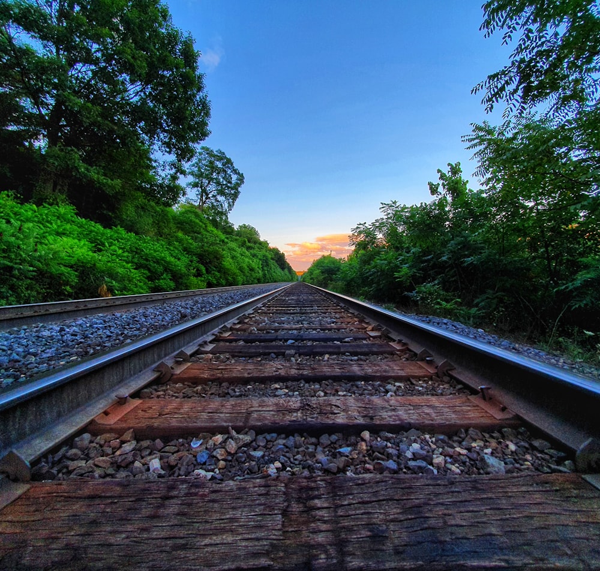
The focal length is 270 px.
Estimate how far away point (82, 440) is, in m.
1.111
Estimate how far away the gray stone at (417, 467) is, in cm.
97.8
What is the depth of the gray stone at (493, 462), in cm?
97.9
